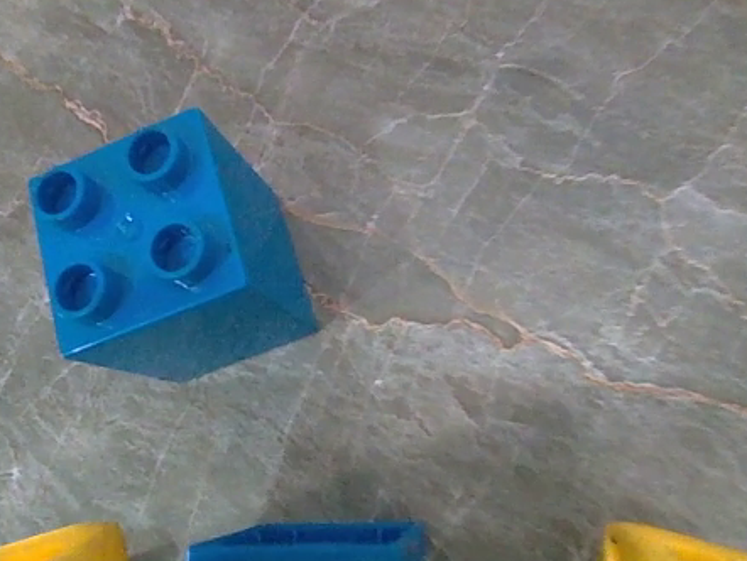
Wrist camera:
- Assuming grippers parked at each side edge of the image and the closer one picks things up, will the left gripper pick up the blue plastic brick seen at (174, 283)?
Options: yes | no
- yes
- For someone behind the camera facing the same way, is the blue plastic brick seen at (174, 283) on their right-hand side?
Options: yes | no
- no
